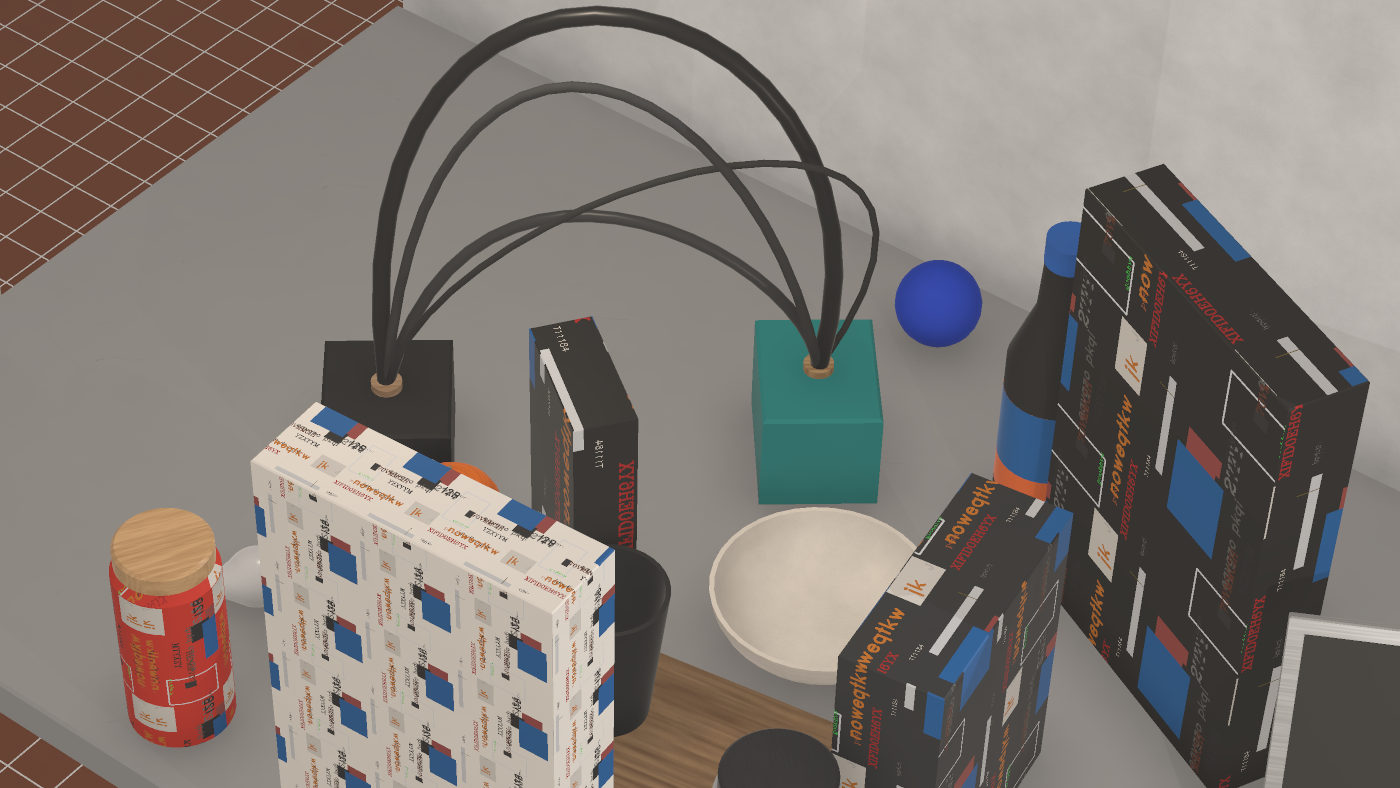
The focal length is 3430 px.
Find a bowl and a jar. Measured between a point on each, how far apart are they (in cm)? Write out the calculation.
Bowl: pixel (803, 587), depth ~ 207.2 cm
Jar: pixel (172, 627), depth ~ 189.8 cm
Offset across the image ~ 35.5 cm
Depth offset = 207.2 - 189.8 = 17.4 cm
Distance = sqrt(offset across the image**2 + depth offset**2) = sqrt(35.5**2 + 17.4**2) = 39.5 cm
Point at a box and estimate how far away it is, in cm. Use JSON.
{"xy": [957, 650], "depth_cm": 177.4}
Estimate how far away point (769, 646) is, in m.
2.04
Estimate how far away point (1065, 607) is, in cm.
206.7
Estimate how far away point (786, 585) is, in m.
2.07
